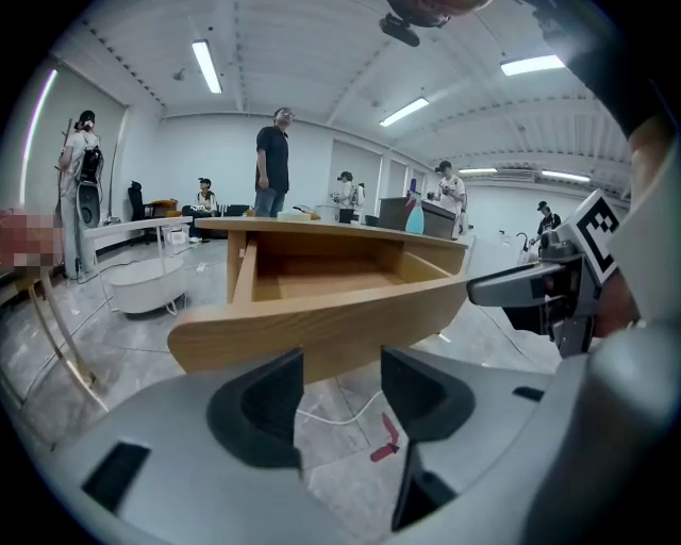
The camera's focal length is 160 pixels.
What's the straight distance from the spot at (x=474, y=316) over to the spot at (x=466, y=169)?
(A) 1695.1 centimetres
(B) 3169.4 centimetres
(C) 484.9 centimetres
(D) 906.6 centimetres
C
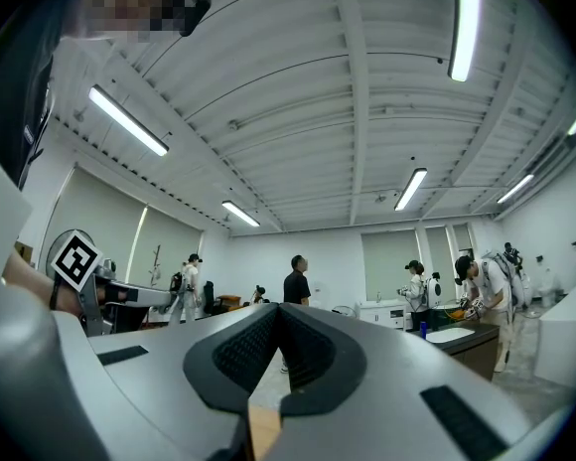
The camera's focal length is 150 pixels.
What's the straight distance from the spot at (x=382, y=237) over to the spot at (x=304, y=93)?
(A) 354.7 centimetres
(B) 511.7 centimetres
A
